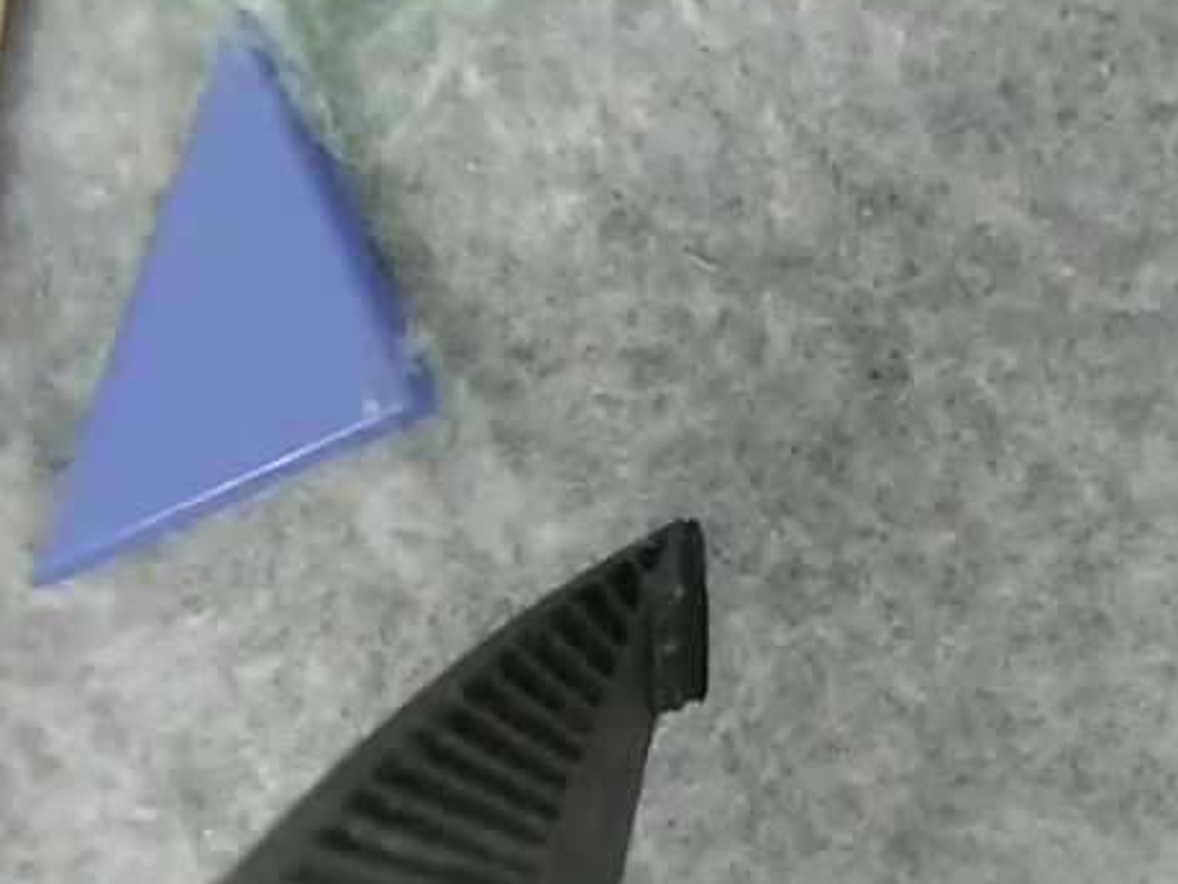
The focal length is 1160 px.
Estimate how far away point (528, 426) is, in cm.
14.5
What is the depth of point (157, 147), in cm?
13.9
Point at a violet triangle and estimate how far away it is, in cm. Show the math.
Pixel: (236, 342)
Edge pixels: (130, 296), (426, 404)
Span in the image = sqrt((426 - 130)^2 + (404 - 296)^2) = 315 px
Real span: about 3.6 cm
Distance = focal length * real span / span in the image = 1160 * 3.6 / 315 = 13.3 cm
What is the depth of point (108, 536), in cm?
13.5
